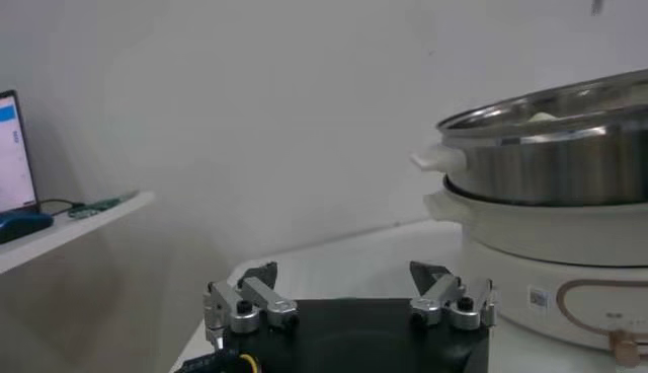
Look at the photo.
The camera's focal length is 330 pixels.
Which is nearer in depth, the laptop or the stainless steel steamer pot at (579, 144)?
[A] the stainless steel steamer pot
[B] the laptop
[A] the stainless steel steamer pot
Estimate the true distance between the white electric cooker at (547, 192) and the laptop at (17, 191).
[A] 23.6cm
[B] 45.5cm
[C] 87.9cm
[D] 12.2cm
[C] 87.9cm
